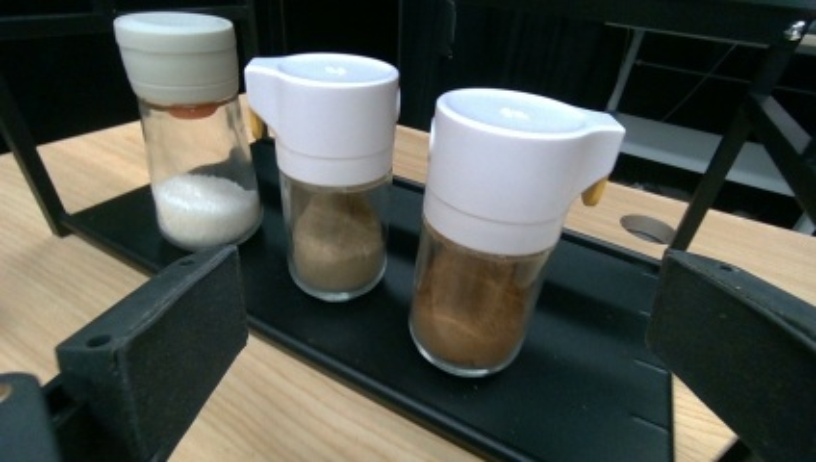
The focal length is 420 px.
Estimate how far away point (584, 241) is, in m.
0.316
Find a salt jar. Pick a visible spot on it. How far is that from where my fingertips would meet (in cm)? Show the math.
Where the fingertips would meet: pixel (440, 263), depth ≈ 11.2 cm
Salt jar: pixel (178, 45), depth ≈ 20.3 cm
Ahead = object depth - fingertip depth = 20.3 - 11.2 = 9.1 cm
Right of the fingertips ≈ -12.1 cm
Down from the fingertips ≈ -10.0 cm
Straight-line distance = √(ahead² + right² + down²) = √(9.1² + (-12.1)² + (-10.0)²) = 18.1 cm
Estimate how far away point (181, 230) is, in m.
0.258
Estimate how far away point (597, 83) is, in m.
1.726
